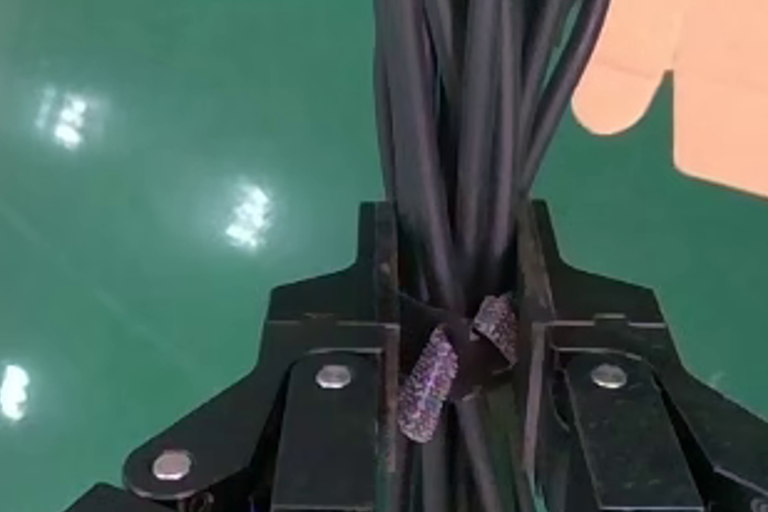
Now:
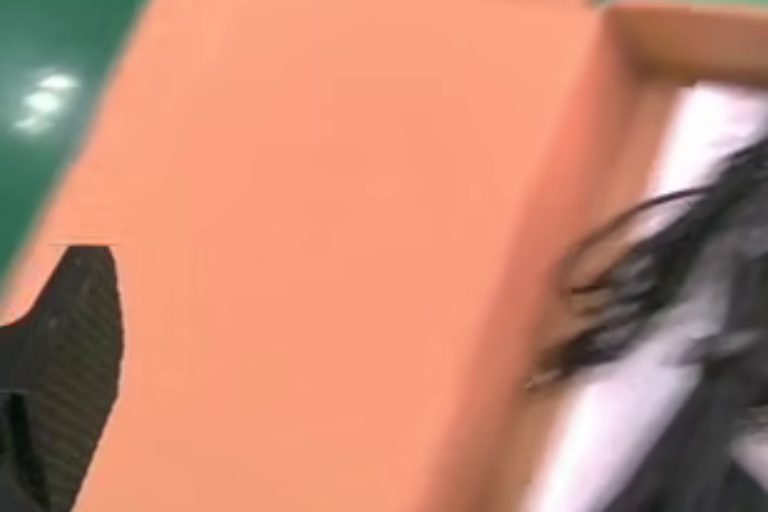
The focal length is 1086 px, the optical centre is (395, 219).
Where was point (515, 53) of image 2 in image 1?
out of view
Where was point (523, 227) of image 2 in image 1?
out of view
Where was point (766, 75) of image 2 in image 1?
out of view
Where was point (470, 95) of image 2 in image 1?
out of view
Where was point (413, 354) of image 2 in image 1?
out of view
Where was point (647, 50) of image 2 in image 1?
out of view
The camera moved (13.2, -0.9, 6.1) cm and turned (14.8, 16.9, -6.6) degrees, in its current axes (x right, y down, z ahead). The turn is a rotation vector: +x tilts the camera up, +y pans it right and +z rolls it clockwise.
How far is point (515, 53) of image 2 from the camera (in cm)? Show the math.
Match in image 1: out of view, so can't triangulate
Estimated depth ~ 43.0 cm
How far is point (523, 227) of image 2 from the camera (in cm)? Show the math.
Match in image 1: out of view, so can't triangulate
Estimated depth ~ 41.5 cm
